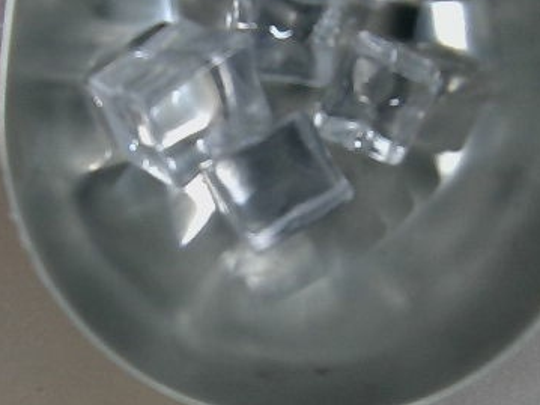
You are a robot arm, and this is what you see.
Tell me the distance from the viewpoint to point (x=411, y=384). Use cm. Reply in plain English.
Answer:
About 12.0 centimeters from the camera.
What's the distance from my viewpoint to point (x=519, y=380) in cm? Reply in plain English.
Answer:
Maybe 36.6 centimeters.
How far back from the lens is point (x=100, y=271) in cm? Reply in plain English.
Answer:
The depth is 12.8 centimeters.
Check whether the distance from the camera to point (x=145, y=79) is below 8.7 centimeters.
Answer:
Nope.
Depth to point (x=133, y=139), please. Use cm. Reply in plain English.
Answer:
Close to 13.5 centimeters.
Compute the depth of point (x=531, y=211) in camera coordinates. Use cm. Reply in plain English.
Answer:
13.3 centimeters or so.
